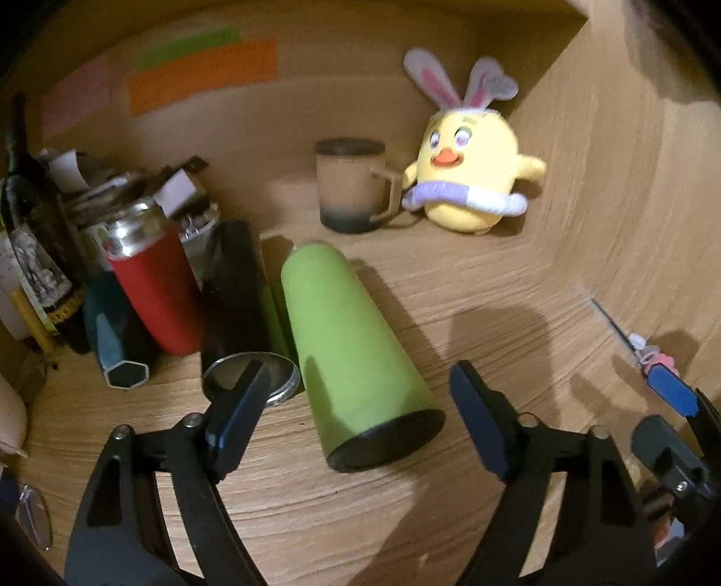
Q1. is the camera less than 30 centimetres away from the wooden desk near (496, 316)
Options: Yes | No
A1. Yes

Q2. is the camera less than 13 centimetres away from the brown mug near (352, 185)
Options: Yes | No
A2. No

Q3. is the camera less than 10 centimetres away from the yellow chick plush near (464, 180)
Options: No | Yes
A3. No

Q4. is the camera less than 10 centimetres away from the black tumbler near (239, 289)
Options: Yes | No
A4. No

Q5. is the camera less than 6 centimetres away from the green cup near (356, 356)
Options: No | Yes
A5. No

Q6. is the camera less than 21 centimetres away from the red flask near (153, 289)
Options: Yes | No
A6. Yes

